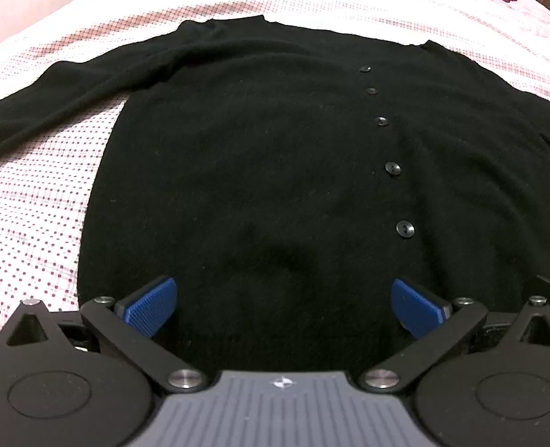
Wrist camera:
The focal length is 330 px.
The vector from the spot at [117, 414] to the buttoned black cardigan near [285, 172] has a length of 187 mm.
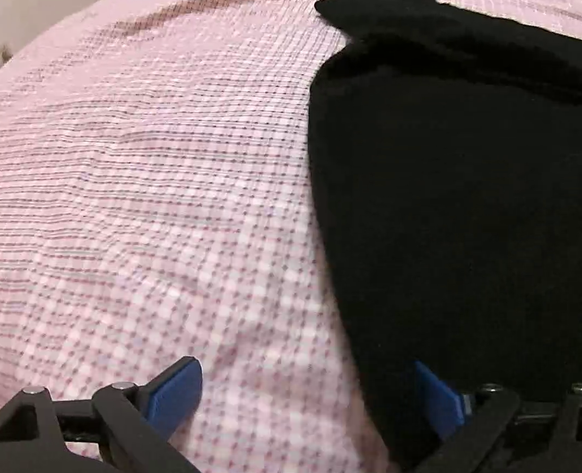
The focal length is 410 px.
The vector from the pink checked bedsheet near [116, 173] to the black buttoned garment near [498, 211] has a length of 228 mm.
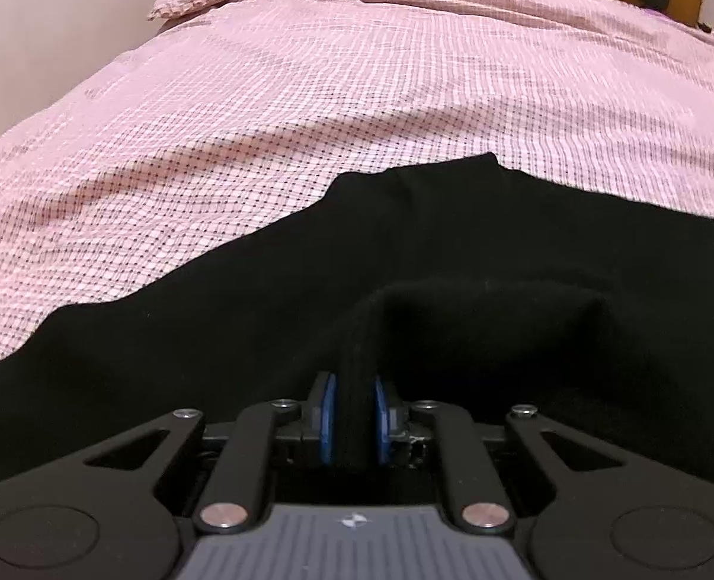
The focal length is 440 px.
The vector from the spot at [239, 131] to the pink checked bedspread near [357, 85] has a length of 153 mm.
